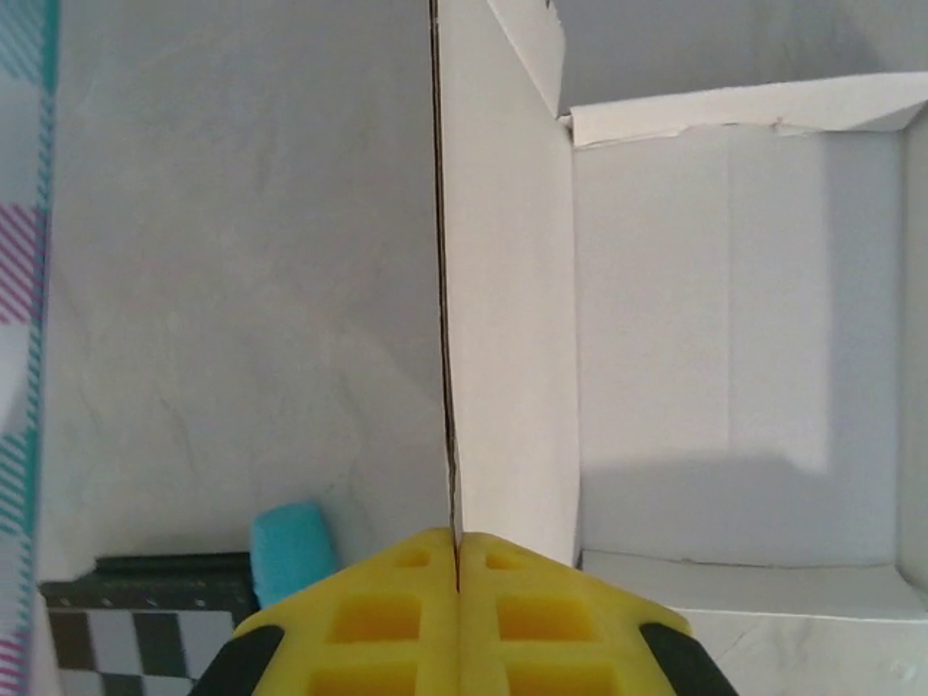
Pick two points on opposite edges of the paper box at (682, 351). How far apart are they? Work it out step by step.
Real size ≈ 21.1 cm
Edges: (682, 96), (682, 606)
Size in pixels = 606 - 96 = 510 px
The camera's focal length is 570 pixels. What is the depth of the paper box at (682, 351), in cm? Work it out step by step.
Depth = focal length × real size / size in pixels = 570 × 21.1 / 510 = 23.6 cm
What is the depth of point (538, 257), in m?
0.192
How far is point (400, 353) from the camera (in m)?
0.311
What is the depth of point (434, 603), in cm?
6.9
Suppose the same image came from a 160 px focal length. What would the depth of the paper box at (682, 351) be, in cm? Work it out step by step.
Depth = focal length × real size / size in pixels = 160 × 21.1 / 510 = 6.6 cm
